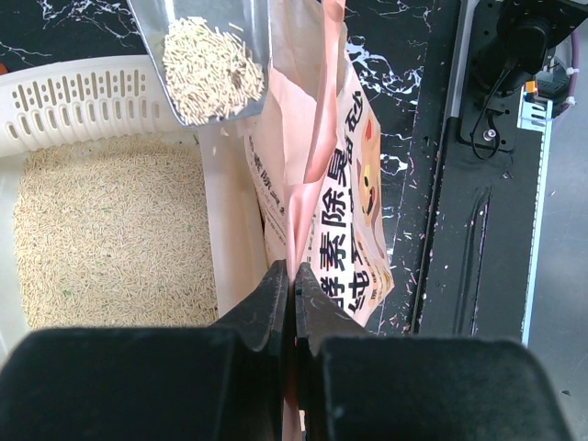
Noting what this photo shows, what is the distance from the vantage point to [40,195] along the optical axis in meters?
0.391

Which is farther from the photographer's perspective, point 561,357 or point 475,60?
point 475,60

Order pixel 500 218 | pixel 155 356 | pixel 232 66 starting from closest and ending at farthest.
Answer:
pixel 155 356 → pixel 232 66 → pixel 500 218

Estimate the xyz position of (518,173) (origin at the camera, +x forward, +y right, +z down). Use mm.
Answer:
(435, 274, -62)

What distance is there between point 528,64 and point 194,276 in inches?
16.24

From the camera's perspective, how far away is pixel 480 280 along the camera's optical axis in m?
0.414

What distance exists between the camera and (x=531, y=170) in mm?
436

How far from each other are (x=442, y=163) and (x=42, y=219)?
0.463 m

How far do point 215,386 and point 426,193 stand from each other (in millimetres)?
449

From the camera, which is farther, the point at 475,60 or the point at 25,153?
the point at 475,60

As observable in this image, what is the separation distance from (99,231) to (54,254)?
0.054 metres

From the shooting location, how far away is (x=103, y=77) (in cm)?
33.2

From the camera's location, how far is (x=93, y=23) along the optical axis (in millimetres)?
437

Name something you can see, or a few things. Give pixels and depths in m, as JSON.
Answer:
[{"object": "litter box", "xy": [92, 96], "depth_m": 0.331}]

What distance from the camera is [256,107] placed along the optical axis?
20.3 centimetres

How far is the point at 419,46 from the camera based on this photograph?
0.457m

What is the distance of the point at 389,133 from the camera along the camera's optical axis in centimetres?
43.8

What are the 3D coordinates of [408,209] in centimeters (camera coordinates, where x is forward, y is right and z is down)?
(44.1, 13.9, -1.7)
